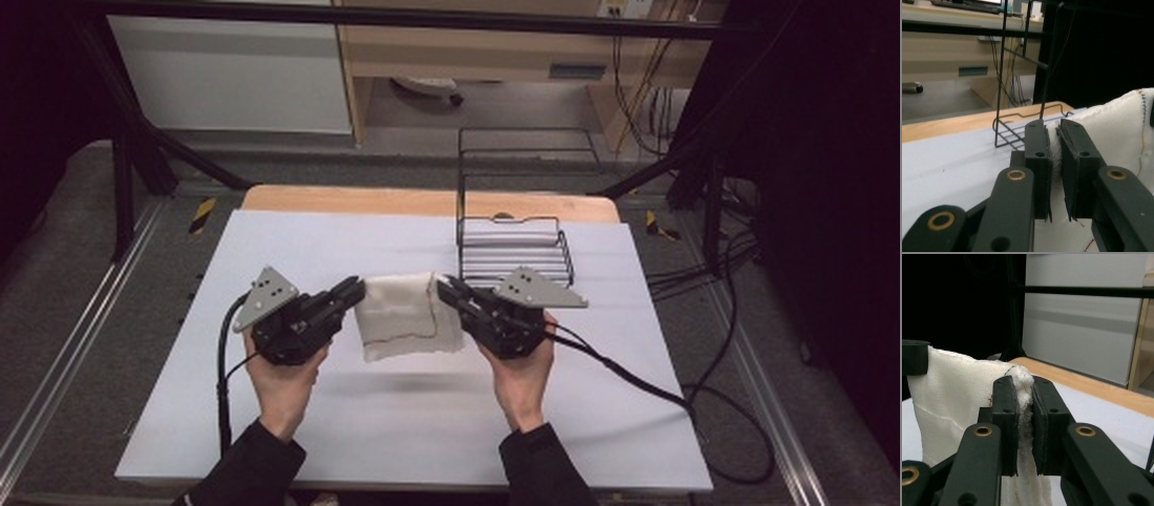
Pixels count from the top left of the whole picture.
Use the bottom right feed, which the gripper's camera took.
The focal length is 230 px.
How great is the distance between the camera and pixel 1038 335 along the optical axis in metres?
1.863

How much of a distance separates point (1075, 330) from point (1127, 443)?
4.443ft

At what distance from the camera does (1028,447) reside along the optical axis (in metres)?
0.095

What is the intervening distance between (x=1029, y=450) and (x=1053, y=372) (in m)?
0.532

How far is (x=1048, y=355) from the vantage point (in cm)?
187.3

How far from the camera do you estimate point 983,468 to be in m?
0.048

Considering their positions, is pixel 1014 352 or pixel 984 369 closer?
pixel 984 369

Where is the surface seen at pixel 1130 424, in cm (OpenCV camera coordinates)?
(17.0, 7.5, 40.4)

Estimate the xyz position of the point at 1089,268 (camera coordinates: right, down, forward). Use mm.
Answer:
(355, -656, 1383)

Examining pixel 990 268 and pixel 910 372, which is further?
pixel 990 268

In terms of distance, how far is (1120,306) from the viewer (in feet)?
4.560

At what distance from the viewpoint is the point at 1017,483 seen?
0.309 ft

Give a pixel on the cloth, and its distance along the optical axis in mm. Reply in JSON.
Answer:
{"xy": [952, 396], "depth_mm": 152}

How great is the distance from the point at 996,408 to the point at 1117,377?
1.616 m

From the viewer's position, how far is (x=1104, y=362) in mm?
1590

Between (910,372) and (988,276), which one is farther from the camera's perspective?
(988,276)

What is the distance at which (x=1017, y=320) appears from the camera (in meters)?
1.627

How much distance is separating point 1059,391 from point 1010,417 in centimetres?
44.4
